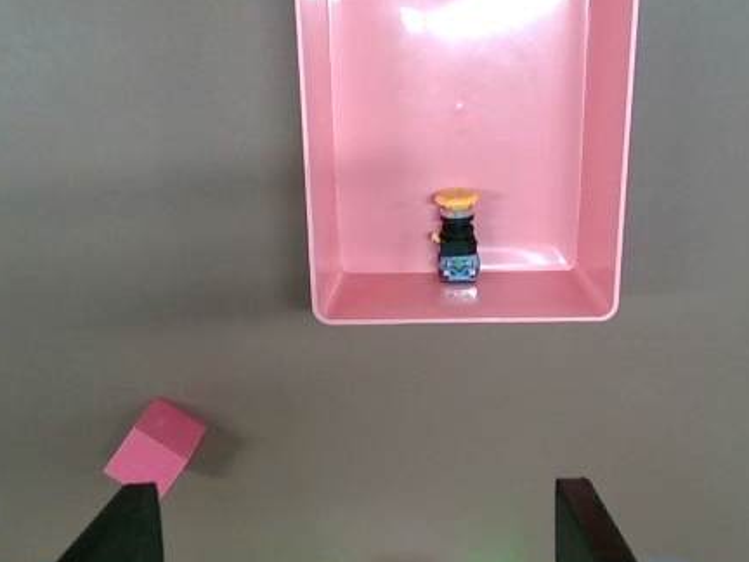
Operator: What lateral and vertical jog brings the TCP onto the line toward the pink tray located at <306, 87>? (Unit: cm)
Robot: Left: 5.5 cm; up: 13.5 cm
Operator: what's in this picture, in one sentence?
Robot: a pink tray holding a small yellow-topped black part sits on a grey surface, with a pink block nearby and two dark gripper fingers at the bottom edge.
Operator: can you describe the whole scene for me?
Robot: the camera looks down on a plain grey surface with a glossy pink tray at the top, and inside it is a small part with a yellow round top, a black middle and a bluish base. a pink block sits outside the tray at the lower left. the dark tips of a gripper poke in from the bottom on both sides.
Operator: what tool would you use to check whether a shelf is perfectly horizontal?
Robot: a spirit level
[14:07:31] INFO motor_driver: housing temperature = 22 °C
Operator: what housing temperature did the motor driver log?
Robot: it logged 22 °c.
Operator: Estimate the distance between the camera and the pink tray located at <306, 87>. (Unit: cm)
Robot: 47.8 cm
